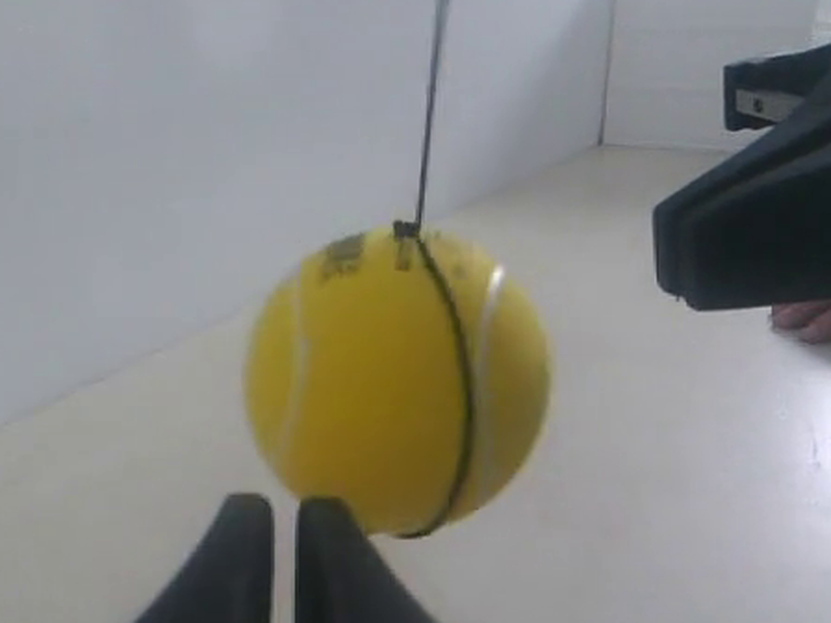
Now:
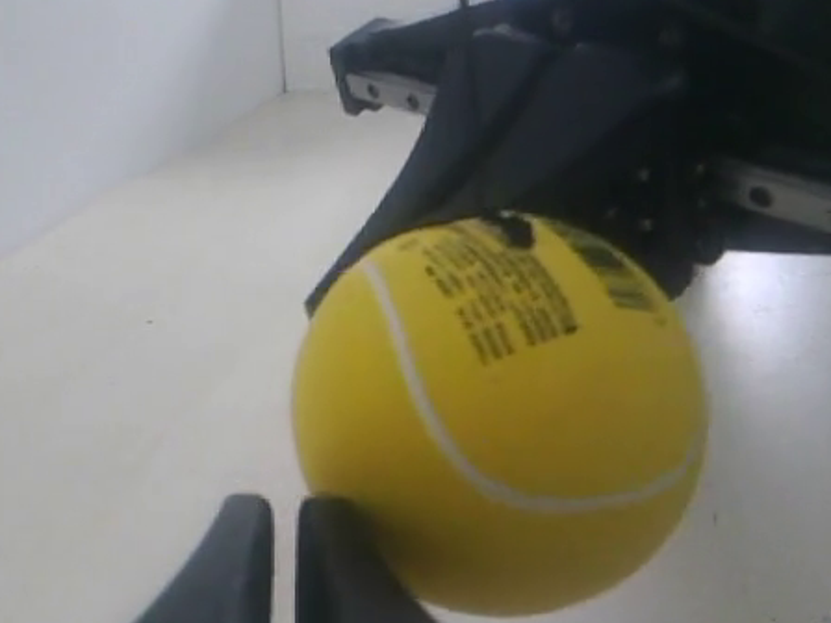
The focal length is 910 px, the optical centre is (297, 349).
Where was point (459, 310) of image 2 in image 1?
moved
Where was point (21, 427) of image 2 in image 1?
hidden
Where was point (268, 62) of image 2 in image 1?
[587, 112]
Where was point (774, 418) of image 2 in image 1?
out of view
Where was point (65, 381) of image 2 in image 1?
hidden
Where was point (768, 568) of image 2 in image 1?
out of view
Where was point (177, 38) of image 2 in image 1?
[503, 81]
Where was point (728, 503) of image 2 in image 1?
out of view
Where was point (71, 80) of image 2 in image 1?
[401, 114]
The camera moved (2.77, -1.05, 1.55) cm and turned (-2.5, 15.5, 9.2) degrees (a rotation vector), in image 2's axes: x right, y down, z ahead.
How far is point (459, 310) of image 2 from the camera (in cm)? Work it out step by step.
Same point in image 1: it moved, so can't triangulate
Depth: about 11.7 cm
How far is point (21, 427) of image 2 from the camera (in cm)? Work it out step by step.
Same point in image 1: hidden, so can't triangulate
Depth: about 47.9 cm
